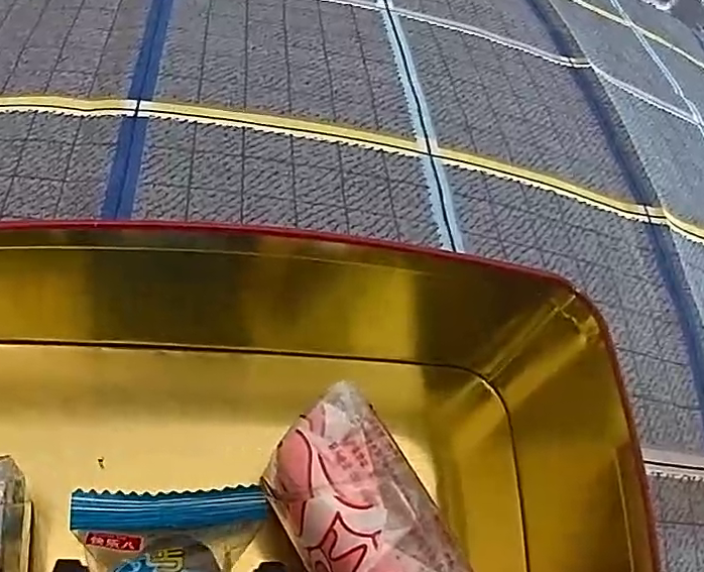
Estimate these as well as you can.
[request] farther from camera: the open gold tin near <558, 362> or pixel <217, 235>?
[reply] The open gold tin near <558, 362>.
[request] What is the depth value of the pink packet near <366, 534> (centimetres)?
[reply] 10.7 centimetres.
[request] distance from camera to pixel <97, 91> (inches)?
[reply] 8.0 inches.
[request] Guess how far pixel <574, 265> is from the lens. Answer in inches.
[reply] 8.5 inches.
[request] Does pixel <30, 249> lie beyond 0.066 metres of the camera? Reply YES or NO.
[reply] YES.
